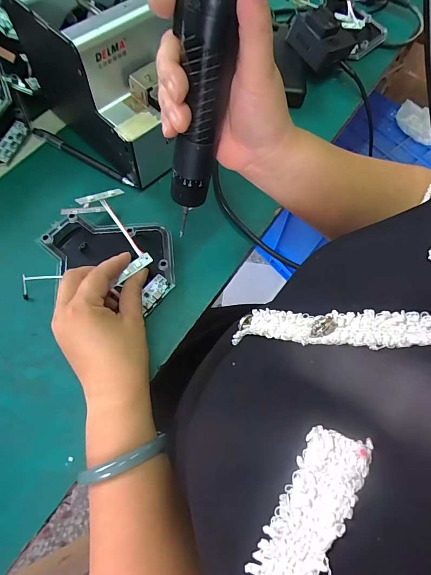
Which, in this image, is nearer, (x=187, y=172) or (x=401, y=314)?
(x=401, y=314)

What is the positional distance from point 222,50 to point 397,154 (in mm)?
1013

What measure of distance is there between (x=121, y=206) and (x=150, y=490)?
0.987 ft

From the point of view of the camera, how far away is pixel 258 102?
22.6 centimetres

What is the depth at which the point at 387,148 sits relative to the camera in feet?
3.345

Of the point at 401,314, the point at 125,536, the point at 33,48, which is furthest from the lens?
the point at 33,48

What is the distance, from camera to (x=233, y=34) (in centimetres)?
20.2

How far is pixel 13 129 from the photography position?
43.4cm

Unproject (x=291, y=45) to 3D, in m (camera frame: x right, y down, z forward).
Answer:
(0.117, -0.371, 0.508)

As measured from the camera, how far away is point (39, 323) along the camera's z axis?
13.75 inches

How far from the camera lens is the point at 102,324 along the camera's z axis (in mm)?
263

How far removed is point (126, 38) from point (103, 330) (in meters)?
0.289

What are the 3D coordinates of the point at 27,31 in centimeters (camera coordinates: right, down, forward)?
(-19.8, -27.0, 35.0)

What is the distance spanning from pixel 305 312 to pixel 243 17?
0.176 metres

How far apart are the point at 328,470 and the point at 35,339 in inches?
12.30

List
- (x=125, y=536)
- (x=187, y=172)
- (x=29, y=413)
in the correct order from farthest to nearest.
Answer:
(x=29, y=413)
(x=187, y=172)
(x=125, y=536)

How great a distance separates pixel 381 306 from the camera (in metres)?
0.169

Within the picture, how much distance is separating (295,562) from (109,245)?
332 millimetres

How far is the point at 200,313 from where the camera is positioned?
358mm

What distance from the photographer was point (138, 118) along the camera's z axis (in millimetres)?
351

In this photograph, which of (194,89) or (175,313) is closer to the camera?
(194,89)

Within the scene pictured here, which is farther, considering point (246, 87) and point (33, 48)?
point (33, 48)

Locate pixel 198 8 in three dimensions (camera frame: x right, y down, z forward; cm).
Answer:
(-1.0, -16.2, 19.3)
